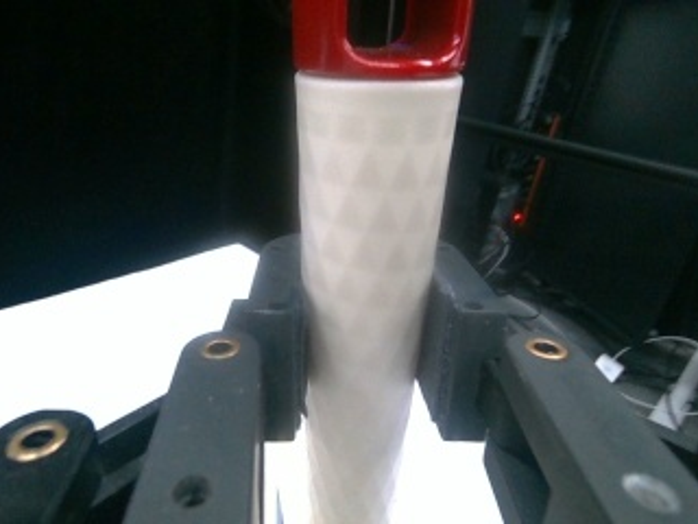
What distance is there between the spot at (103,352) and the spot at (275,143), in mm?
1136 mm.
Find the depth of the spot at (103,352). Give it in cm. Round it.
32 cm.
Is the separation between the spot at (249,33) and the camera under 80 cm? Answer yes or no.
No.
